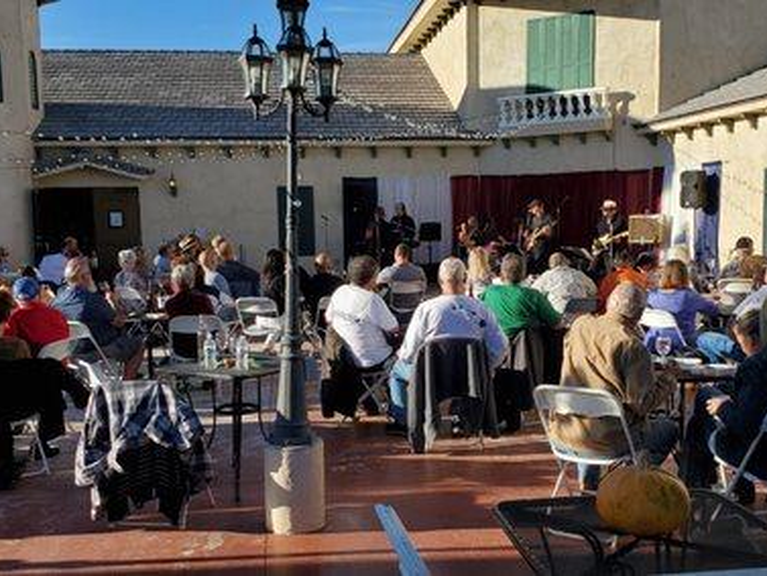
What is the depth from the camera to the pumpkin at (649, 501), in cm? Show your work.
Opposite edges: (595, 500), (690, 500)
Physical span across the view ≈ 26.2 cm
Apparent span = 690 − 595 = 95 px
Focal length ≈ 900 px
Depth = focal length × physical span / apparent span = 900 × 26.2 / 95 = 248.2 cm
